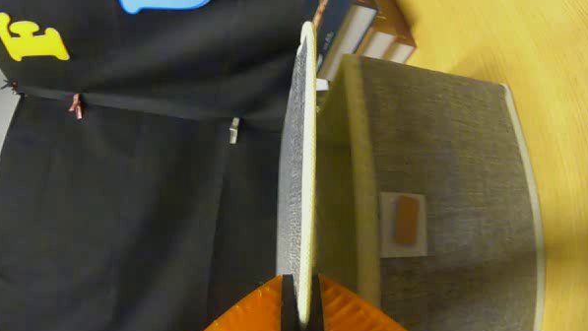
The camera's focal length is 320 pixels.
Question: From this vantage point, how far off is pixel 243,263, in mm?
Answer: Approximately 1033 mm.

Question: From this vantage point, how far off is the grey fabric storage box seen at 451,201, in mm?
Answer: Approximately 187 mm.

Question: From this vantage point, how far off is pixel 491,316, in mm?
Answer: Approximately 168 mm.

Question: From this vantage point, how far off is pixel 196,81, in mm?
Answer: Approximately 1044 mm.

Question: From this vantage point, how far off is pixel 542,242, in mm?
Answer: Approximately 198 mm.

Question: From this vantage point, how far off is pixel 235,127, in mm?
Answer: Approximately 1176 mm.

